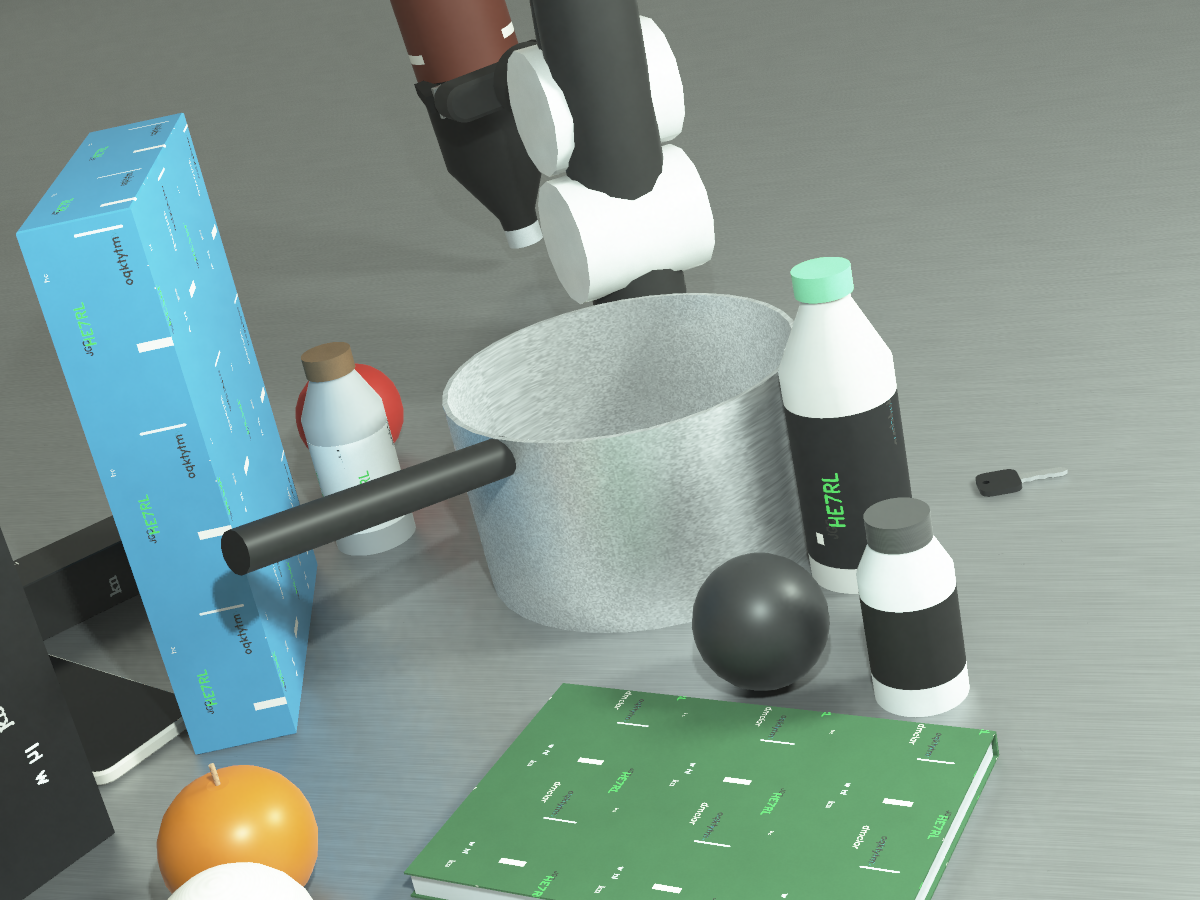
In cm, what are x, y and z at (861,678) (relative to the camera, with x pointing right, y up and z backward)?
(12.7, -11.1, -87.0)

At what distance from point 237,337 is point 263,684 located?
0.203m

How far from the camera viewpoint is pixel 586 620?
0.958m

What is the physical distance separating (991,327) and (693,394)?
25.5cm

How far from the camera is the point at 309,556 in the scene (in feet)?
3.533

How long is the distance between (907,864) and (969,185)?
905 millimetres

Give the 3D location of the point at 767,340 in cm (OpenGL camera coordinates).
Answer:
(9.7, 6.3, -103.8)

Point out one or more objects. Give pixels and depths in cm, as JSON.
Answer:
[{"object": "bottle", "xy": [349, 439], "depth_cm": 106.7}, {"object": "ball", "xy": [760, 621], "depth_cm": 83.8}]

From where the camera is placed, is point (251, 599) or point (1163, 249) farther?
point (1163, 249)

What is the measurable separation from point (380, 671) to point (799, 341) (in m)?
0.287

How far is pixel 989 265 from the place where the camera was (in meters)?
1.336

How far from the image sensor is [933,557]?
2.652ft

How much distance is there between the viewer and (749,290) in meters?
1.388

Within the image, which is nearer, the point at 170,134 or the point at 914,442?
the point at 170,134

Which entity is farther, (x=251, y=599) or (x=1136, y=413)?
(x=1136, y=413)

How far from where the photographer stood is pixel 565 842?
77.6 centimetres

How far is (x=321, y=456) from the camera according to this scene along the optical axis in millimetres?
1076

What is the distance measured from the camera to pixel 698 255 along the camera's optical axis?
1.230m
